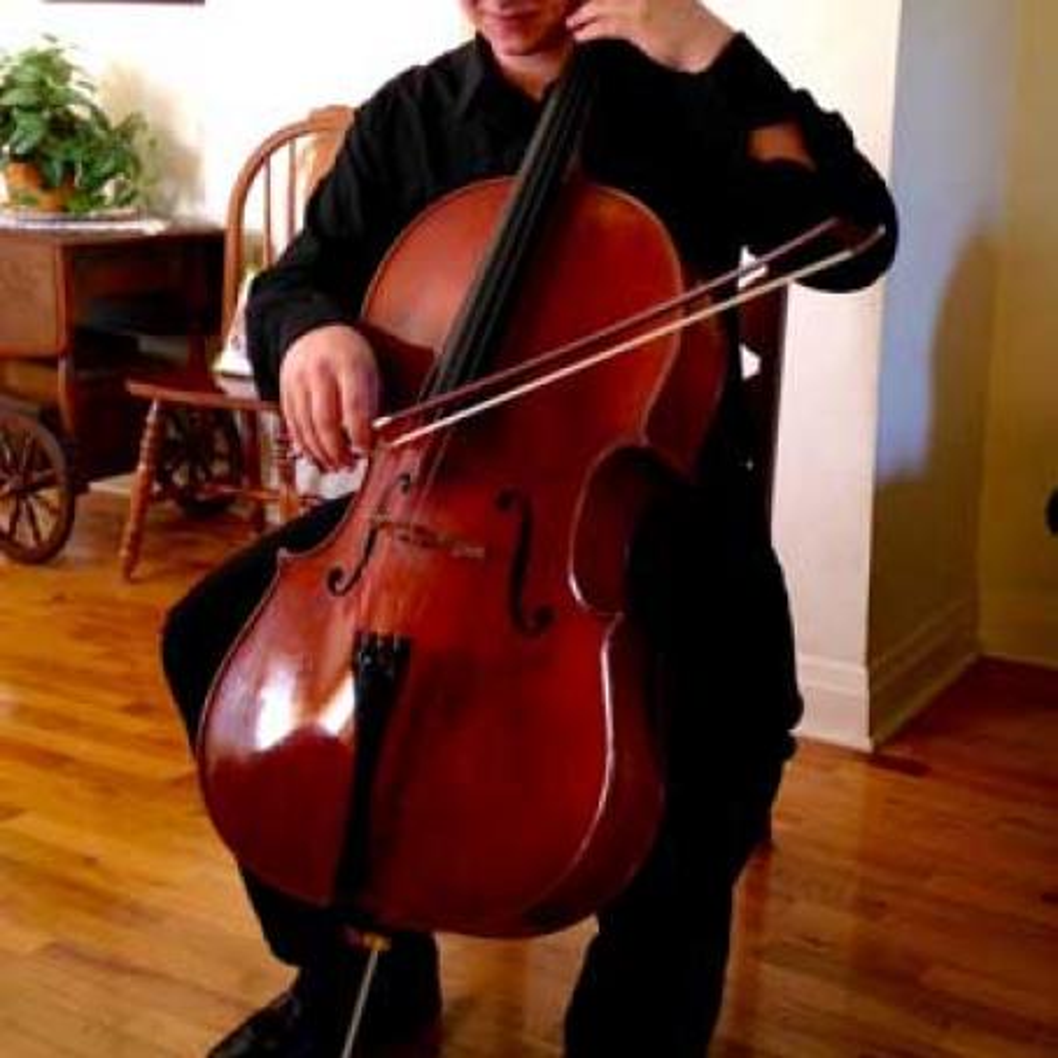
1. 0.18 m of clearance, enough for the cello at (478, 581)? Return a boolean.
false
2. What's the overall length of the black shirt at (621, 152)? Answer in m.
0.7 m
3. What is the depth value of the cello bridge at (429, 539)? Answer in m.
2.8 m
